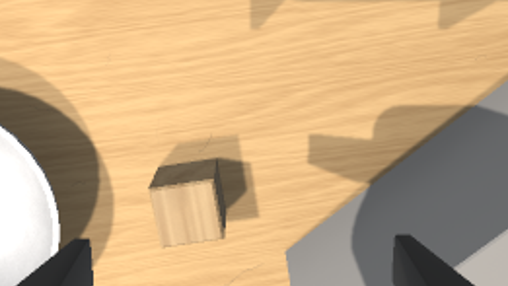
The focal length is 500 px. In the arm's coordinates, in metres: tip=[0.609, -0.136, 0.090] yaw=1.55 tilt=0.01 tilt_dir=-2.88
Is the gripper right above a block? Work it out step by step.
Block: pixel (187, 203)
Going straight down, the gripper lands at: (243, 127)
Offset right in the picture ≈ -0.027 m
Offset up in the picture ≈ -0.029 m
Picture right, in the arm's axes = (cos(yaw), sin(yaw)) = (cos(1.55), sin(1.55)) = (0.021, 1.000)
Picture up, in the arm's axes = (-sin(yaw), cos(yaw)) = (-1.000, 0.021)
Move = offset right × picture right + offset up × picture up = -0.027 × (0.021, 1.000) + (-0.029) × (-1.000, 0.021) = (0.028, -0.028) m
Goal = tip + move = (0.609, -0.136) + (0.028, -0.028) = (0.637, -0.164) m
Length of the move = √(0.028² + (-0.028)²) = 0.040 m
Lined up (within 0.02 m)? 0.040 ≥ 0.02, so no
